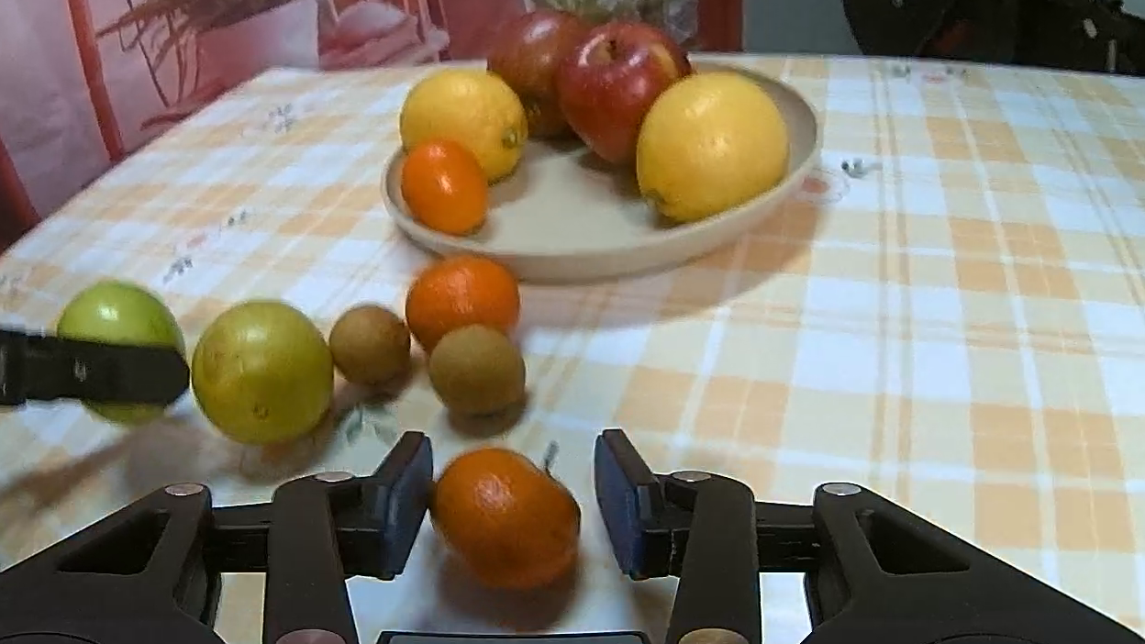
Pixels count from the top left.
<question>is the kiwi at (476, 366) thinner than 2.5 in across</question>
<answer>yes</answer>
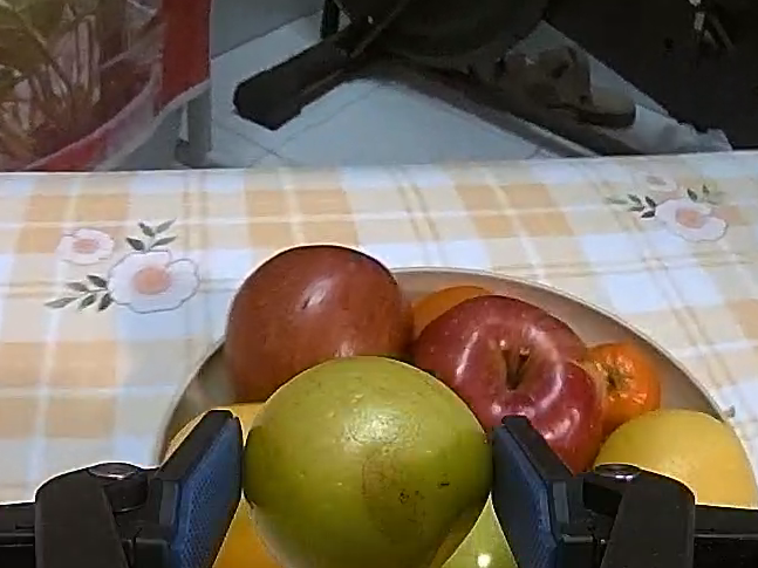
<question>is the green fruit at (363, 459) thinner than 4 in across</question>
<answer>yes</answer>
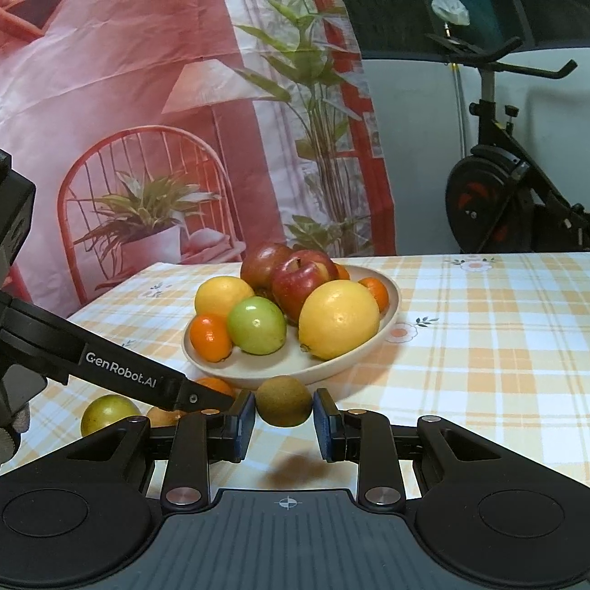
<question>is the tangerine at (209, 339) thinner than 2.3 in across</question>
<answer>yes</answer>
